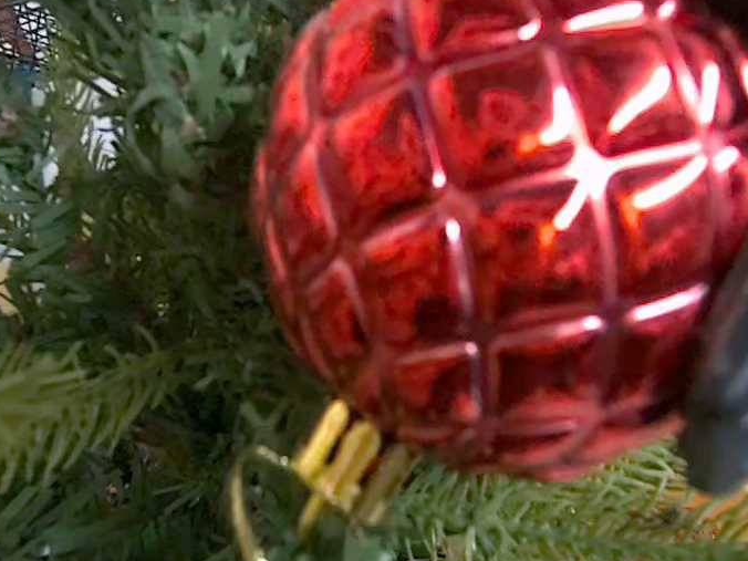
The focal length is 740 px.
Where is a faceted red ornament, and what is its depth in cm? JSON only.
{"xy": [509, 172], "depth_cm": 5.9}
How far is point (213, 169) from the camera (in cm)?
11.2
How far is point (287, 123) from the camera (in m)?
0.071
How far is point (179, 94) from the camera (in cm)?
10.9
